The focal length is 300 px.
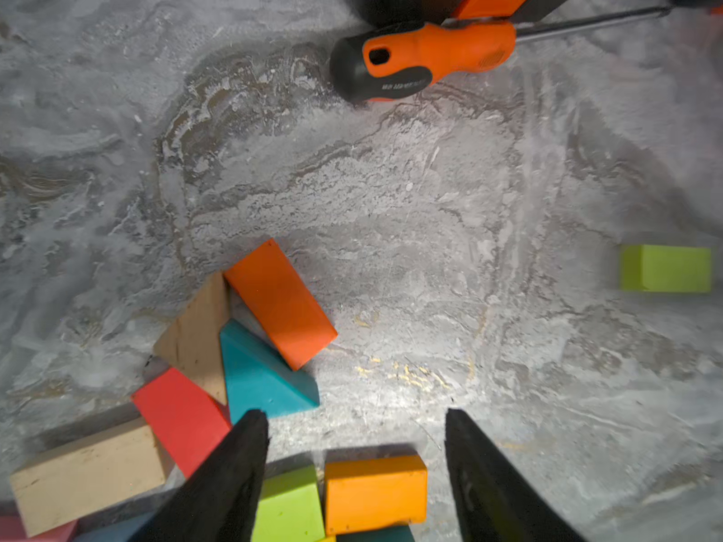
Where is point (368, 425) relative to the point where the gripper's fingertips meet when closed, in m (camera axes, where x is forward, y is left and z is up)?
(0.089, -0.005, -0.041)

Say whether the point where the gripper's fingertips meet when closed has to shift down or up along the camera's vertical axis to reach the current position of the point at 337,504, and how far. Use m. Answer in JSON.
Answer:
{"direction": "down", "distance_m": 0.074}

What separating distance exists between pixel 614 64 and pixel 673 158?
0.256 feet

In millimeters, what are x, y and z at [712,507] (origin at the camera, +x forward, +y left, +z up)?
(243, -267, -168)

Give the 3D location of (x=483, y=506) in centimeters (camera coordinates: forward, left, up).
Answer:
(7.7, -3.0, -5.4)

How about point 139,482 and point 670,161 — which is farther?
point 670,161

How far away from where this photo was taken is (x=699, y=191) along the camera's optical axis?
22.6 centimetres

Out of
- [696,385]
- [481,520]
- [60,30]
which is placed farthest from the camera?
[696,385]

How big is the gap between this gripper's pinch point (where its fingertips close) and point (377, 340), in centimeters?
8.7

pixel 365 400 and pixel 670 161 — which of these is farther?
pixel 670 161

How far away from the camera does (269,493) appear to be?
16.7cm

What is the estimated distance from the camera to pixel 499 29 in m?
0.164

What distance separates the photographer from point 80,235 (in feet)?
0.491

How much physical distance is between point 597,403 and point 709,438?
10.8 centimetres

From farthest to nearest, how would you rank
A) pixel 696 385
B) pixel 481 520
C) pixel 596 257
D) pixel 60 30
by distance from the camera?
pixel 696 385 > pixel 596 257 > pixel 60 30 > pixel 481 520

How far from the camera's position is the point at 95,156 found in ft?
0.489

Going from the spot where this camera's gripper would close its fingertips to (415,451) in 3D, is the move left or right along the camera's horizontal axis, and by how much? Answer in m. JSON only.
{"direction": "right", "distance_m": 0.035}

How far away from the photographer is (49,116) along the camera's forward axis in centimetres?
14.4

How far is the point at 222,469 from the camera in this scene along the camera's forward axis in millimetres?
72

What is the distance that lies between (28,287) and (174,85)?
11.9 cm

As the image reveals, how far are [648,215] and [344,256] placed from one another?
0.221 metres

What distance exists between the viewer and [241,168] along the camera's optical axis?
0.535 ft

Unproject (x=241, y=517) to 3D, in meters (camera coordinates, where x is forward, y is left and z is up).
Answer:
(0.084, 0.032, -0.061)

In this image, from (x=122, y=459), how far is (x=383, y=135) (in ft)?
0.679

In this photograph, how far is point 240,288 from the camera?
0.153m

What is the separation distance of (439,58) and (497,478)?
6.77 inches
